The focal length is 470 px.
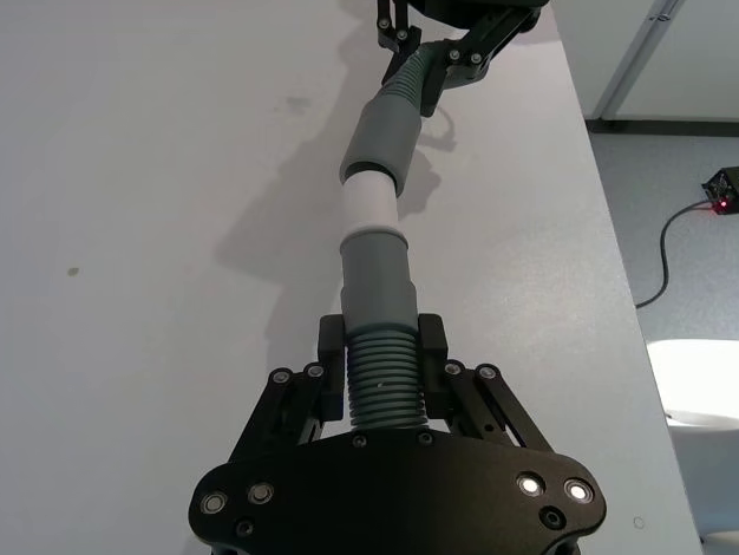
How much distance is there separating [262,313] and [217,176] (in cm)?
11.3

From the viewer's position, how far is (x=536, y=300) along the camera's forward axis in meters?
0.262

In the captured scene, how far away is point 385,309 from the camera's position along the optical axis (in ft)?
0.506

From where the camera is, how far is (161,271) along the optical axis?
27.6 centimetres

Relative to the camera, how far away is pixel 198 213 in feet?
0.995

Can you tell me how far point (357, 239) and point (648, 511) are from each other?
0.612 feet

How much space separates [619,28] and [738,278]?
0.636 m

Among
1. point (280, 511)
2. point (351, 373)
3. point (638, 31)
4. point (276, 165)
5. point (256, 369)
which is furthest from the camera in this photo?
point (638, 31)

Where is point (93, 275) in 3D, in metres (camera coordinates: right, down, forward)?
(-0.160, -0.001, 0.268)

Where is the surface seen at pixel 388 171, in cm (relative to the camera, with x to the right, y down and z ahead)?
(0.8, -4.2, 18.5)

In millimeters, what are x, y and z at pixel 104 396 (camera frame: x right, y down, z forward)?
(-133, 60, 231)

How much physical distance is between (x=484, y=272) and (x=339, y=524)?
19.9cm

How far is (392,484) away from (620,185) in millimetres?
1321

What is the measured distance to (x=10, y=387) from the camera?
22.7 centimetres

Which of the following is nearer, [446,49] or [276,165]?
[446,49]

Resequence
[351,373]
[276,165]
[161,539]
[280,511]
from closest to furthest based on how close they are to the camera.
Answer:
[280,511] < [351,373] < [161,539] < [276,165]

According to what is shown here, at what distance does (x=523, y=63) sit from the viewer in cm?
35.9

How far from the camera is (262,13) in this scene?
0.413m

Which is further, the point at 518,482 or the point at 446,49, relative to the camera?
the point at 446,49

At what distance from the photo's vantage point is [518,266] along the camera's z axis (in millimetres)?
271

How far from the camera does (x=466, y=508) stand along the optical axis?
0.304 feet

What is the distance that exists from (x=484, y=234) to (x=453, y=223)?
0.019 m

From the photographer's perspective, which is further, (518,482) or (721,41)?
(721,41)
